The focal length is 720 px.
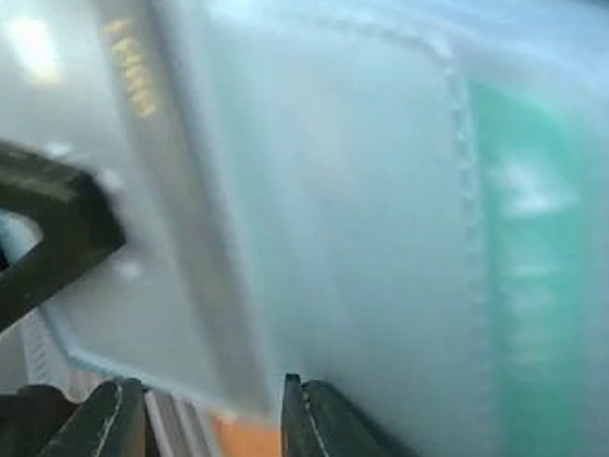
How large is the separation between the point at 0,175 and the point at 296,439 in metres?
0.070

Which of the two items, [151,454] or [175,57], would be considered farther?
[151,454]

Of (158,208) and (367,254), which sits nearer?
(367,254)

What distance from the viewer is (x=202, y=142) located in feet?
0.322

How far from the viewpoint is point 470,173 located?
75 mm

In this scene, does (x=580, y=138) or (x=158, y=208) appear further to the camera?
(x=158, y=208)

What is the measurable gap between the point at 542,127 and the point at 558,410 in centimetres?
3.1

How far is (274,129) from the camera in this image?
3.47 inches

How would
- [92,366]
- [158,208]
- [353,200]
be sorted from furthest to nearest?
[92,366], [158,208], [353,200]

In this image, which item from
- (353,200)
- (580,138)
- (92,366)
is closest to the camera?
(580,138)

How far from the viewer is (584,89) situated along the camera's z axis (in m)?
0.064

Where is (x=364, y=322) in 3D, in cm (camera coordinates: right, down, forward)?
(0.7, 1.2, 9.5)

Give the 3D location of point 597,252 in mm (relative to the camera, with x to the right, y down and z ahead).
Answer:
(26, 2, 70)

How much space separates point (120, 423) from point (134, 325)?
0.056 metres

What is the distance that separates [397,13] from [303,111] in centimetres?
1.7

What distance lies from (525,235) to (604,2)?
2.3 cm

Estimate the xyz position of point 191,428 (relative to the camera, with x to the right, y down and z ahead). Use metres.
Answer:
(-0.084, 0.147, 0.542)

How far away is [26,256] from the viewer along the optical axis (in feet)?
0.420

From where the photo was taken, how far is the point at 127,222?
0.386 feet

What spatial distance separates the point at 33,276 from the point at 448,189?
8.5 cm

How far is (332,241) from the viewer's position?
3.62 inches

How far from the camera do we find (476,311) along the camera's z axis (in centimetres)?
8.2

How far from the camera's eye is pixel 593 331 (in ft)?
0.243
